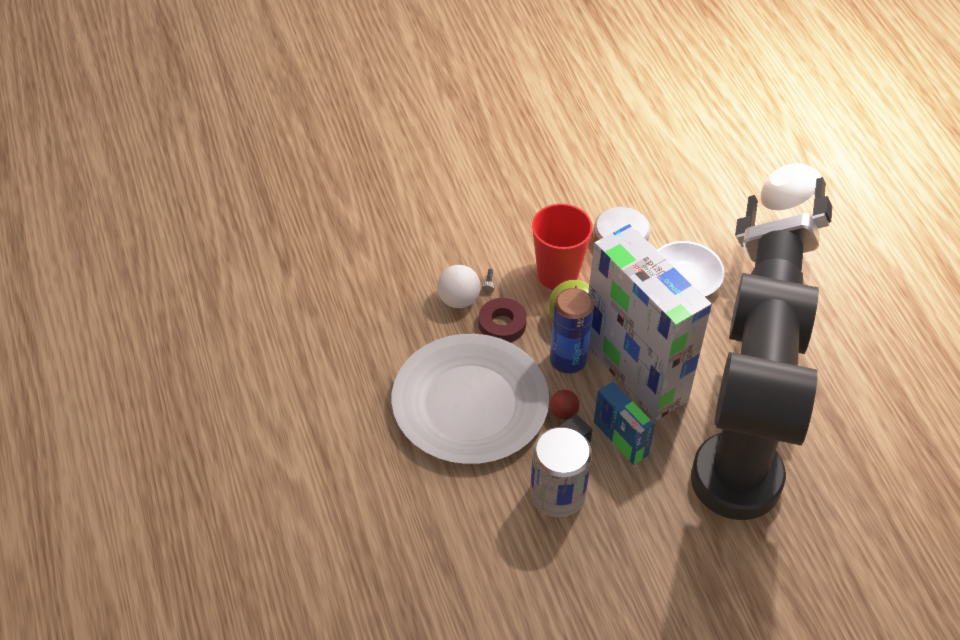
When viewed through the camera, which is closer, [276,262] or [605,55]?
[276,262]

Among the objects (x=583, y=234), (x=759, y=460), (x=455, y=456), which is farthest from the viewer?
(x=583, y=234)

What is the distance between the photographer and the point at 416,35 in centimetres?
231.4

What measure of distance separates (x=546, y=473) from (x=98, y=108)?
104.8cm

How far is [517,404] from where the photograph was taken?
183.1 centimetres

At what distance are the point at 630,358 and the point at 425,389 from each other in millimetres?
288

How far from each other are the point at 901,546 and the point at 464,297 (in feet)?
2.233

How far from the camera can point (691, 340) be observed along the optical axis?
1711 mm

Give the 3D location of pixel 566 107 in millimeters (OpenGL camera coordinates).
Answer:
(144, 354, -2206)

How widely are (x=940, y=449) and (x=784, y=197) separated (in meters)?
0.418

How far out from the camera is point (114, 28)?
2.316 m

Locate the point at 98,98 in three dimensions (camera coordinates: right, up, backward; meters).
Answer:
(-0.636, 0.369, -2.206)

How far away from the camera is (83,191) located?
2.076m

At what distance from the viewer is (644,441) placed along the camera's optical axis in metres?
1.745

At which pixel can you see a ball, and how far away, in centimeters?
(564, 404), 179.3 centimeters

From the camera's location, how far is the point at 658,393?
1.777 m

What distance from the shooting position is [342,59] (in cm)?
227.3
